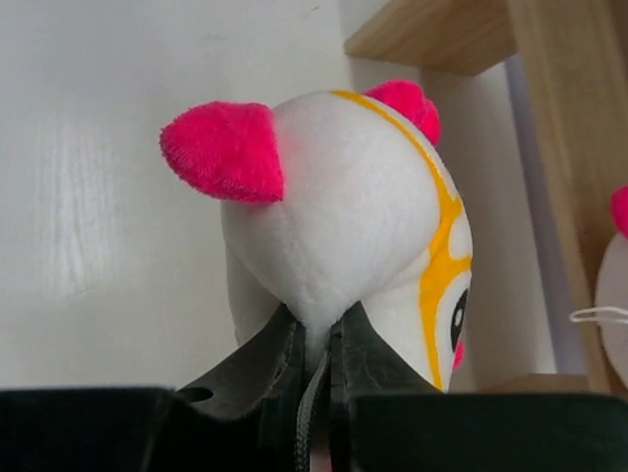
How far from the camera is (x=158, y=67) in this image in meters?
0.43

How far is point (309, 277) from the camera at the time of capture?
0.387ft

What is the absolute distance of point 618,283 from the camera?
28.6cm

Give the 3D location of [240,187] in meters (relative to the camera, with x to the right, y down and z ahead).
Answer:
(-0.016, -0.011, 0.116)

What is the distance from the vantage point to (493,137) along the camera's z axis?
62.7 centimetres

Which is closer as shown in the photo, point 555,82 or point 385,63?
point 555,82

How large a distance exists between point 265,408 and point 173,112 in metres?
0.40

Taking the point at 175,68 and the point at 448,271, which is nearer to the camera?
the point at 448,271

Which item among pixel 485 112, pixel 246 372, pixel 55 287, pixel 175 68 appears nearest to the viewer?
pixel 246 372

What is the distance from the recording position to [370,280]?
0.13 m

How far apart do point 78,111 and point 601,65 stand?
1.315 feet

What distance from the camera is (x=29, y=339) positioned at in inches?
13.83

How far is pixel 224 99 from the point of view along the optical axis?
45.7 cm

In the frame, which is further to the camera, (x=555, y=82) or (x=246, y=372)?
(x=555, y=82)

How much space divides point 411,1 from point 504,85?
26.6 centimetres

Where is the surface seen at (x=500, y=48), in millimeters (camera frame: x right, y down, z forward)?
(209, -209, 559)

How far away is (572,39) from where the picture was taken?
0.37 meters

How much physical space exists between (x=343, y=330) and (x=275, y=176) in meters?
0.04

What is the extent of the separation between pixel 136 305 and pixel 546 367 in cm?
46.7

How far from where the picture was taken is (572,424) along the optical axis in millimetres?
32

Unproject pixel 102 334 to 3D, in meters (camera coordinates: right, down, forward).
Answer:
(-0.150, 0.070, 0.374)

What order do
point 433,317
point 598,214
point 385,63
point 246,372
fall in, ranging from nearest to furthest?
point 246,372
point 433,317
point 598,214
point 385,63

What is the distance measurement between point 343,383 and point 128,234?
1.147 feet
